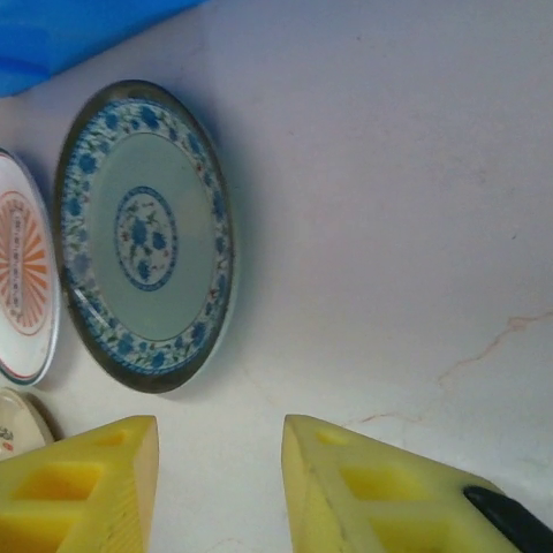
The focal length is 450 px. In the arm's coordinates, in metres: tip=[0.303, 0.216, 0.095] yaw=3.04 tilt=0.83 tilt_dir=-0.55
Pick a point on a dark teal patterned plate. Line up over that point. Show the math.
Dark teal patterned plate: pixel (150, 236)
Spot straight below the gripper: (390, 352)
Offset right in the image ≈ -0.124 m
Offset up in the image ≈ 0.034 m
Image right, in the arm's axes = (cos(yaw), sin(yaw)) = (cos(3.04), sin(3.04)) = (-0.995, 0.101)
Image up, in the arm's axes = (-sin(yaw), cos(yaw)) = (-0.101, -0.995)
Move = offset right × image right + offset up × image up = -0.124 × (-0.995, 0.101) + 0.034 × (-0.101, -0.995) = (0.120, -0.046) m
Goal = tip + move = (0.303, 0.216) + (0.120, -0.046) = (0.423, 0.170) m
Length of the move = √(0.120² + (-0.046)²) = 0.129 m
Already lined up (within 0.02 m)? 0.129 ≥ 0.02, so no
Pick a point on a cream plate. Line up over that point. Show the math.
Cream plate: pixel (22, 425)
Spot straight below the gripper: (390, 352)
Offset right in the image ≈ -0.314 m
Offset up in the image ≈ -0.135 m
Image right, in the arm's axes = (cos(yaw), sin(yaw)) = (cos(3.04), sin(3.04)) = (-0.995, 0.101)
Image up, in the arm's axes = (-sin(yaw), cos(yaw)) = (-0.101, -0.995)
Move = offset right × image right + offset up × image up = -0.314 × (-0.995, 0.101) + (-0.135) × (-0.101, -0.995) = (0.326, 0.103) m
Goal = tip + move = (0.303, 0.216) + (0.326, 0.103) = (0.629, 0.319) m
Length of the move = √(0.326² + 0.103²) = 0.342 m
Already lined up (within 0.02 m)? 0.342 ≥ 0.02, so no
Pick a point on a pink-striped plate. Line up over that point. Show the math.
Pink-striped plate: pixel (15, 265)
Spot straight below the gripper: (390, 352)
Offset right in the image ≈ -0.297 m
Offset up in the image ≈ 0.005 m
Image right, in the arm's axes = (cos(yaw), sin(yaw)) = (cos(3.04), sin(3.04)) = (-0.995, 0.101)
Image up, in the arm's axes = (-sin(yaw), cos(yaw)) = (-0.101, -0.995)
Move = offset right × image right + offset up × image up = -0.297 × (-0.995, 0.101) + 0.005 × (-0.101, -0.995) = (0.295, -0.035) m
Goal = tip + move = (0.303, 0.216) + (0.295, -0.035) = (0.598, 0.181) m
Length of the move = √(0.295² + (-0.035)²) = 0.297 m
Already lined up (within 0.02 m)? 0.297 ≥ 0.02, so no
